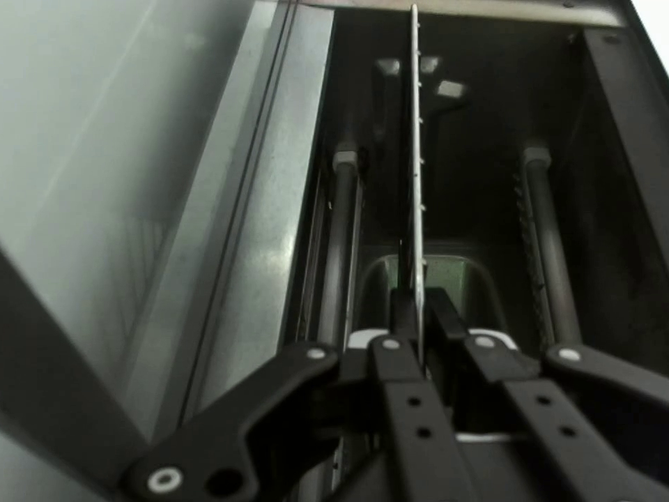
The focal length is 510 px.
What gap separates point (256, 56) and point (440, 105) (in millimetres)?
126

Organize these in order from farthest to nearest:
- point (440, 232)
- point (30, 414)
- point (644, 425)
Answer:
point (440, 232), point (644, 425), point (30, 414)

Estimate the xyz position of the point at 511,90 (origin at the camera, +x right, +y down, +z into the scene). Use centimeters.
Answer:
(10.4, -9.4, 30.5)

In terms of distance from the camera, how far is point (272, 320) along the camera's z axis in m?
0.16

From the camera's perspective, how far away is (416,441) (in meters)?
0.08

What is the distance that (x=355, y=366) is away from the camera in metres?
0.12

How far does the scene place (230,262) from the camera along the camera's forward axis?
0.558 ft

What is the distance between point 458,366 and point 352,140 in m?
0.22

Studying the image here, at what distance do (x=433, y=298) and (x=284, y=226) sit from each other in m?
0.06

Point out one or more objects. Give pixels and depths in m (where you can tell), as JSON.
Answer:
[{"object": "heating rod", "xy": [340, 245], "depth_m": 0.305}, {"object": "tray", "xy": [417, 175]}]

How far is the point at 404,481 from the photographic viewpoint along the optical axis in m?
0.07

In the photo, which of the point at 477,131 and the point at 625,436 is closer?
the point at 625,436

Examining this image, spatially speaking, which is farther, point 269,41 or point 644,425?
point 269,41

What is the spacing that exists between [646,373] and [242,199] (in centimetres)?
13.4

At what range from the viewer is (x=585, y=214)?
273 mm

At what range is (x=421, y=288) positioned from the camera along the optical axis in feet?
0.51

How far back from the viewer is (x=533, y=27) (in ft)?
0.91

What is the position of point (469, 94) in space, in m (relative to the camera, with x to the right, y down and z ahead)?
(0.080, -0.094, 0.309)
